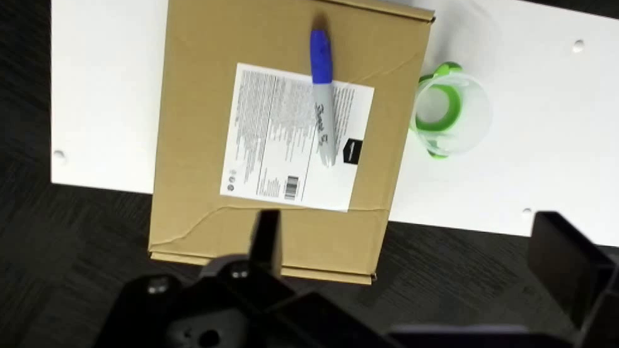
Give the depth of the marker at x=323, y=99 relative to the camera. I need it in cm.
around 45 cm

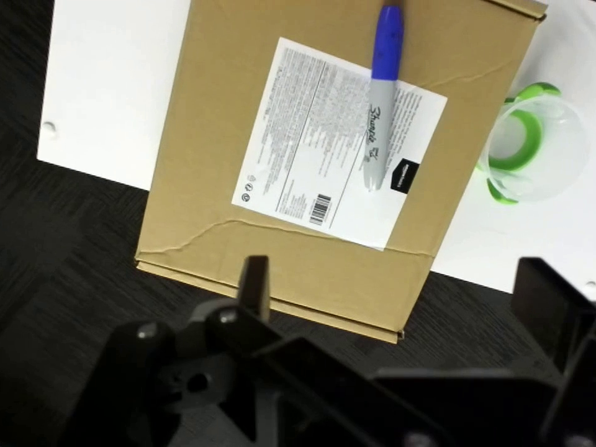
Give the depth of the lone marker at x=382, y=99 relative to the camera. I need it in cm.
around 34 cm

